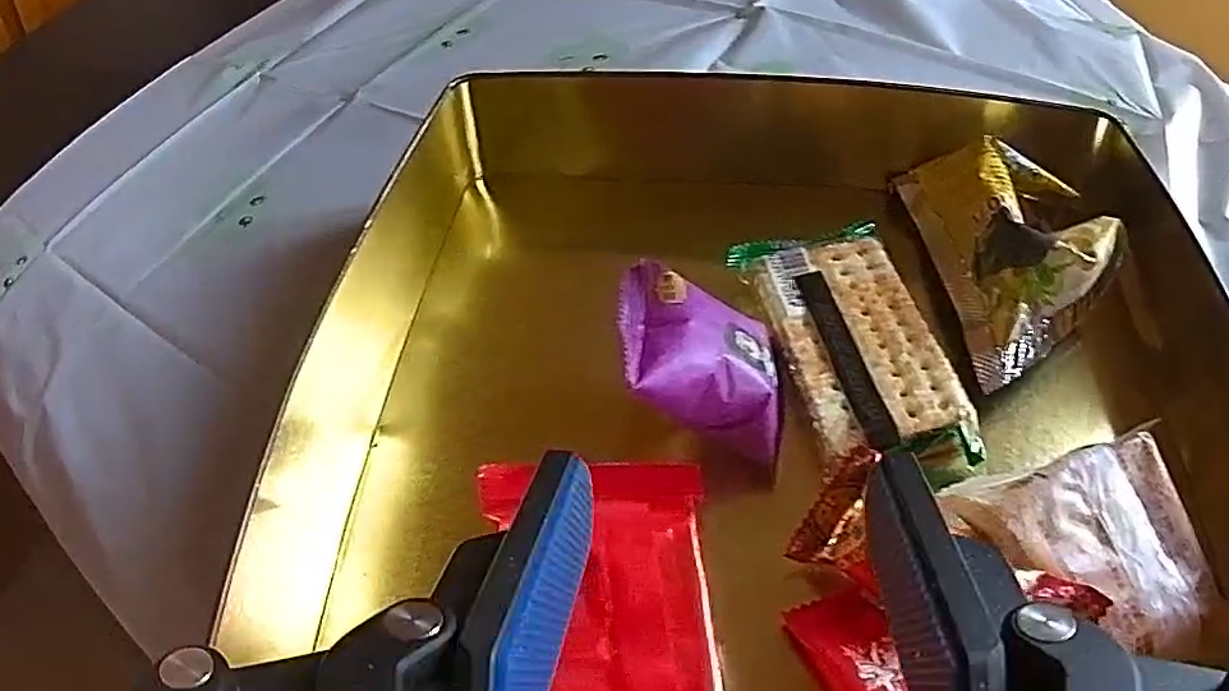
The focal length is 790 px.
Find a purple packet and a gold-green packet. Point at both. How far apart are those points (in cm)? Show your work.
Purple packet: at (702, 367), depth: about 21.2 cm
Gold-green packet: at (1015, 265), depth: about 24.4 cm
Gap in the image plane: about 10.4 cm
Depth gap = 24.4 - 21.2 = 3.2 cm
Distance = sqrt(gap in the image plane^2 + depth gap^2) = sqrt(10.4^2 + 3.2^2) = 10.9 cm
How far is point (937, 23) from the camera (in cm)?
44.4
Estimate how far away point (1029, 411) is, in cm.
25.2
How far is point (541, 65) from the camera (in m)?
0.402
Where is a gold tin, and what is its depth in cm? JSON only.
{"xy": [337, 341], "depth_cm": 21.0}
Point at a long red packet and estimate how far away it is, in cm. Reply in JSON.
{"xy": [638, 673], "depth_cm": 17.2}
